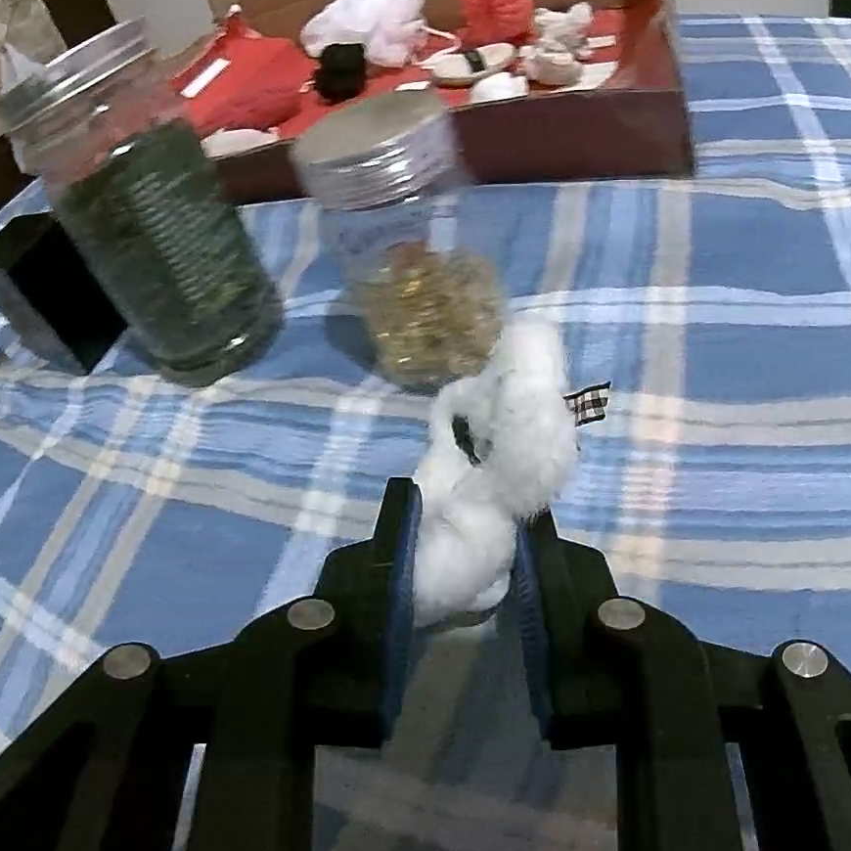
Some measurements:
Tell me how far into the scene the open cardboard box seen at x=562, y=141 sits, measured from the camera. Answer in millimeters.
223
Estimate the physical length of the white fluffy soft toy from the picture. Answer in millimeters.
67
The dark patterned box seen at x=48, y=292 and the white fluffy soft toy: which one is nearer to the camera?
white fluffy soft toy
